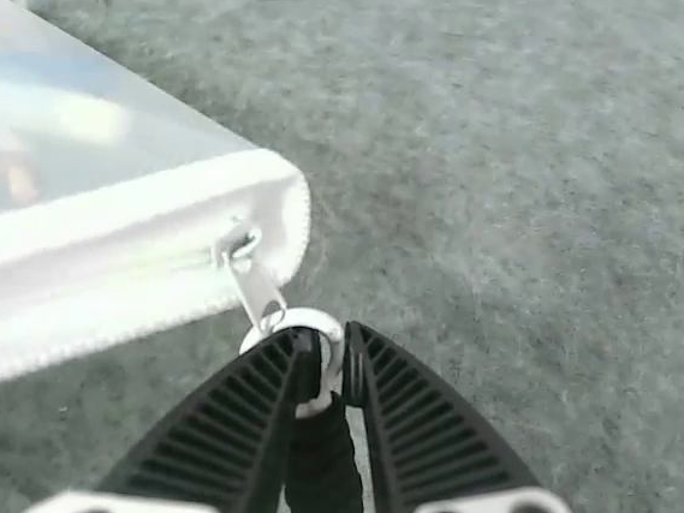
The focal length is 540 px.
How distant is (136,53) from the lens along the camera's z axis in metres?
0.26

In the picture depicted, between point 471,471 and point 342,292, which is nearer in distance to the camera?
point 471,471

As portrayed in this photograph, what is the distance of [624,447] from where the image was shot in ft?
0.66

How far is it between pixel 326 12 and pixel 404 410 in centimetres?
23.2

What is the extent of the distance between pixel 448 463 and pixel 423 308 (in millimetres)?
130

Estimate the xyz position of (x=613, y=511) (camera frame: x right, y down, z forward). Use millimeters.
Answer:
(99, 93, 194)

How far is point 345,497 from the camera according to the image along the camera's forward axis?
0.434ft

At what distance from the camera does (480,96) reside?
0.856 feet

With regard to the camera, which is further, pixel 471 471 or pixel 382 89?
pixel 382 89

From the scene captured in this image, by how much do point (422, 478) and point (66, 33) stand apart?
264mm

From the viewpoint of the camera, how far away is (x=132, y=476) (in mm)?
84

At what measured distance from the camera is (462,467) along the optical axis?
89 mm

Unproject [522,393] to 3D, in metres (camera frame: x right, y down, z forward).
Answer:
(0.069, 0.053, 0.207)

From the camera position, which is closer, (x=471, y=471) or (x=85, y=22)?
(x=471, y=471)

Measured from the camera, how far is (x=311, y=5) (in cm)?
27.6

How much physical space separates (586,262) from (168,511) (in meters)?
0.20

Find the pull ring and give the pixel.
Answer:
(283, 318)

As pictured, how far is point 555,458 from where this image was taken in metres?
0.20
